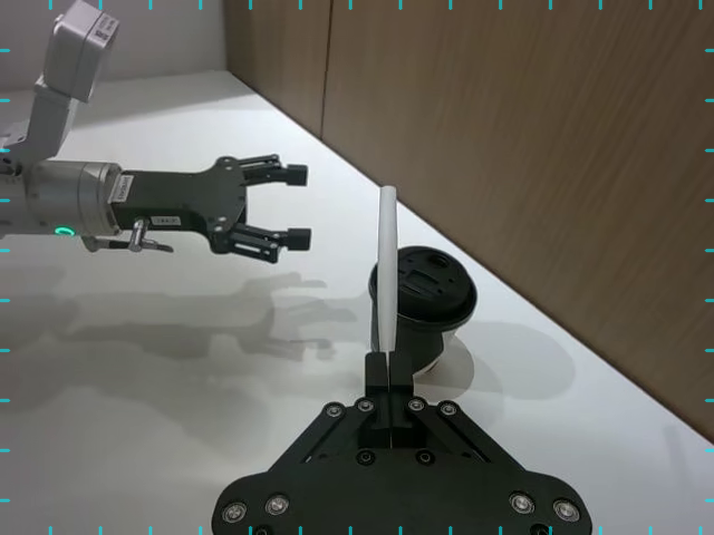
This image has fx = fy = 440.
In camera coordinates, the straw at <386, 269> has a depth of 7.7 inches.
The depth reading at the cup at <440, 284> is 13.9 inches.
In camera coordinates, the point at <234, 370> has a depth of 15.6 inches.
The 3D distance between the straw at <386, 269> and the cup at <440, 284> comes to 6.6 inches.
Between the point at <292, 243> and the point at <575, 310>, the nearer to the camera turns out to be the point at <292, 243>.
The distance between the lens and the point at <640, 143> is 13.9 inches.
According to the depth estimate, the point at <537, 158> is 16.9 inches from the camera.
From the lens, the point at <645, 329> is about 16.1 inches away.
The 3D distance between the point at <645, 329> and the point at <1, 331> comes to 23.6 inches.
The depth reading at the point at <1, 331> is 15.7 inches.
